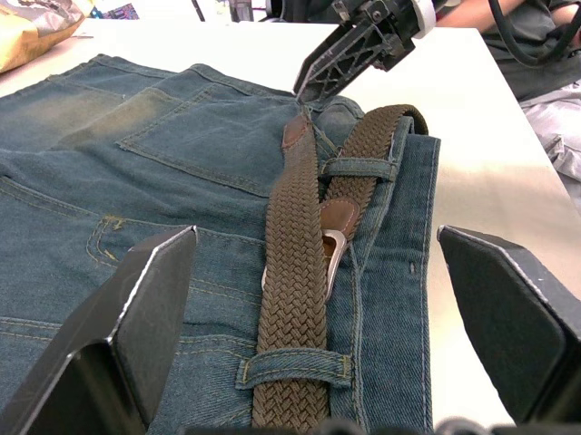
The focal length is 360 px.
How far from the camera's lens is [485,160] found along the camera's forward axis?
0.28 metres

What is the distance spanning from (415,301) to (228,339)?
94 millimetres

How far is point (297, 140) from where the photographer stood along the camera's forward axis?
0.27 m

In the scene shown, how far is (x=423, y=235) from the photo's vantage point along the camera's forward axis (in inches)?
8.01

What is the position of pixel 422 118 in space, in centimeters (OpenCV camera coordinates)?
(10.1, -7.5, 27.2)

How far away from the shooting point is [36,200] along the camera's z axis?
0.25 meters

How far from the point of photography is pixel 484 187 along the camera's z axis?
0.25 m

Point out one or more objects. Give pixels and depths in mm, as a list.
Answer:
- braided belt [295, 272]: 181 mm

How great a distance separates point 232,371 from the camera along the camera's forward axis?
155 mm

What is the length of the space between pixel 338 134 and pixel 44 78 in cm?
40.1

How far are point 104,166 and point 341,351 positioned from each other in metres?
0.23

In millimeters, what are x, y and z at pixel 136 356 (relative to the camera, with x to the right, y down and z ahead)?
(-28, 25, 64)

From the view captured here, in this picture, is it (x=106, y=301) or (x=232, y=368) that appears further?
(x=232, y=368)

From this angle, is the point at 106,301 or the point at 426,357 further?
the point at 426,357

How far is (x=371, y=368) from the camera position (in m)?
0.16

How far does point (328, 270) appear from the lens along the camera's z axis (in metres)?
0.18

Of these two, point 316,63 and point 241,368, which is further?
point 316,63

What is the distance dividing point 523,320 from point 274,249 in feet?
0.45
